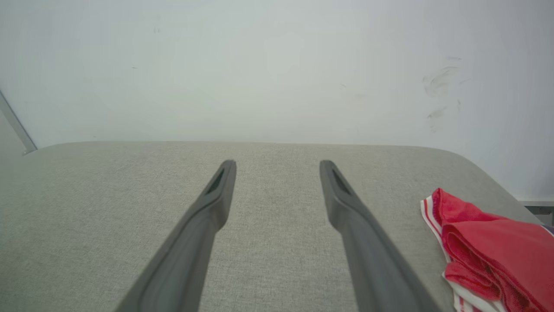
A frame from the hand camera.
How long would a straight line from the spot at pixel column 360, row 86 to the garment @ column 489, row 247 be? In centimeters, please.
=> Going straight from the spot at pixel column 360, row 86 to the garment @ column 489, row 247 covers 45.6 centimetres.
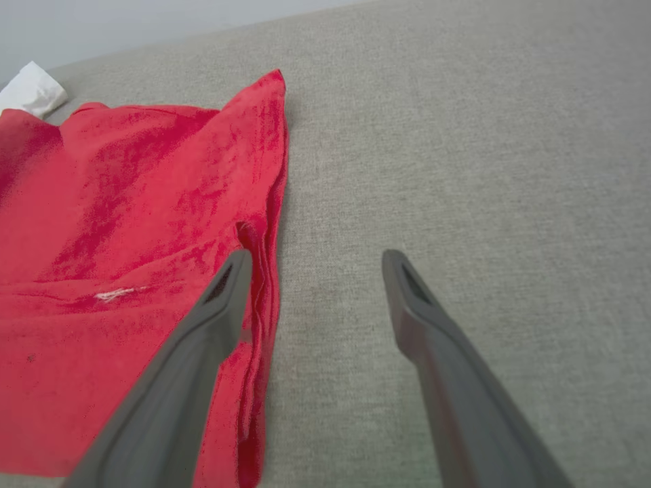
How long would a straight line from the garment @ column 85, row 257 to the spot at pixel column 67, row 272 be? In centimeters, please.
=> Going straight from the garment @ column 85, row 257 to the spot at pixel column 67, row 272 covers 1.2 centimetres.
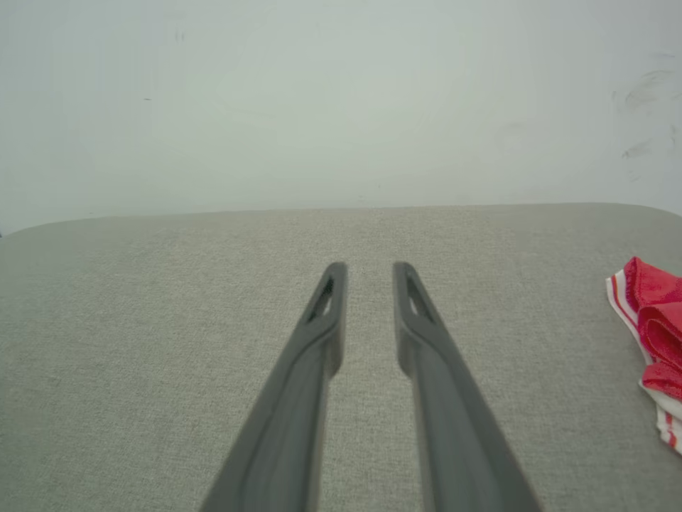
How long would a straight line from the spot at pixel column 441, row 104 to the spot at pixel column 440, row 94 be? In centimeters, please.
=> Going straight from the spot at pixel column 441, row 104 to the spot at pixel column 440, row 94 covers 1.6 centimetres.
